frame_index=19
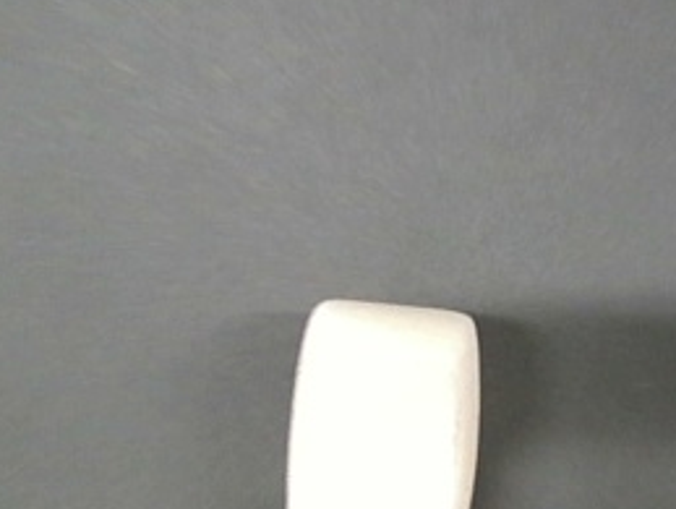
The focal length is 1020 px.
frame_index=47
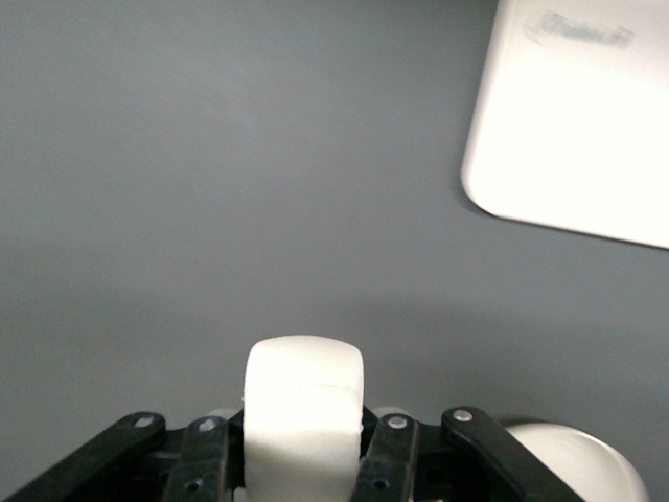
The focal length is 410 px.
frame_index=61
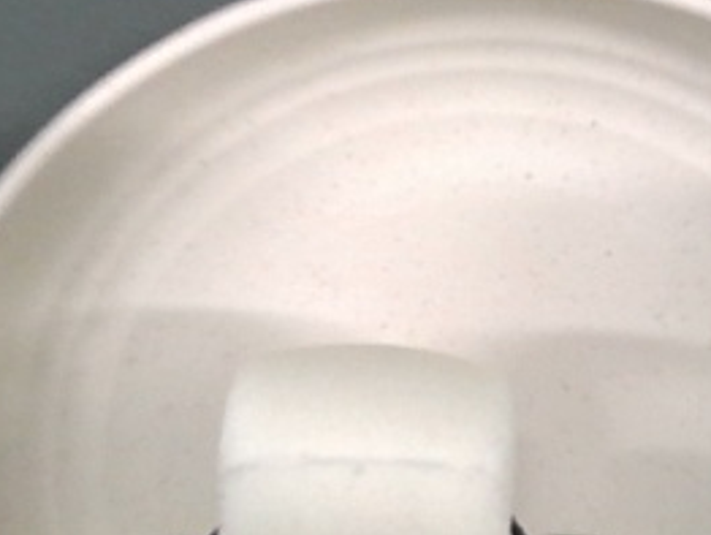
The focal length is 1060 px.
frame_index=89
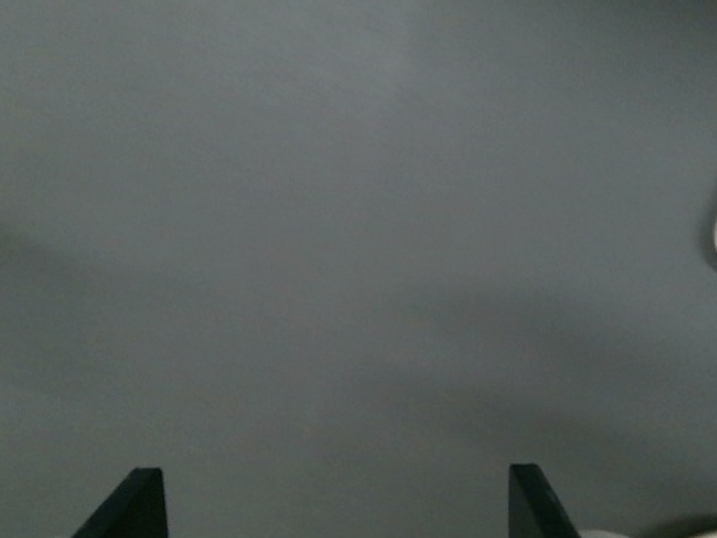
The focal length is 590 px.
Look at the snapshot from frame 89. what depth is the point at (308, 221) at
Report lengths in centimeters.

49.4 cm

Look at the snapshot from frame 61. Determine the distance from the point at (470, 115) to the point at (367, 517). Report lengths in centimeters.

7.5 cm

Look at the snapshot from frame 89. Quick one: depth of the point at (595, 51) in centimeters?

43.1 cm

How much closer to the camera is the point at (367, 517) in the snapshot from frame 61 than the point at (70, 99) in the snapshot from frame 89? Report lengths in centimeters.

38.1 cm

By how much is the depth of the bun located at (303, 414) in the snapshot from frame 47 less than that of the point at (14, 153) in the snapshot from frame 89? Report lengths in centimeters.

40.5 cm

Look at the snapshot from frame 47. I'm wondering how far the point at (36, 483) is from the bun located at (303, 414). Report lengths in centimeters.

6.6 cm

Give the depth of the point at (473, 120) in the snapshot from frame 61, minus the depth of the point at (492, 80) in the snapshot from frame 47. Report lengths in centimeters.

-19.0 cm

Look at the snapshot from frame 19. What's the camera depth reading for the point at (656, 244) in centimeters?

22.4 cm

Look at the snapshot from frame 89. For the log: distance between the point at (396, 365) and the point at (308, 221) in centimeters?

14.4 cm

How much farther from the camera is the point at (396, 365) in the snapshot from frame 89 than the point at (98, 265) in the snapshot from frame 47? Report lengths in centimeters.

11.2 cm

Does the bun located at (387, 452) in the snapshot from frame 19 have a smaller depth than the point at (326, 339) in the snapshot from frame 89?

Yes

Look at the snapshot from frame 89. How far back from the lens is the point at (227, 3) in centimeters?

46.6 cm

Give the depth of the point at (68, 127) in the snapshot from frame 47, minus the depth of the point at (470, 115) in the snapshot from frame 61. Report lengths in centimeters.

20.5 cm

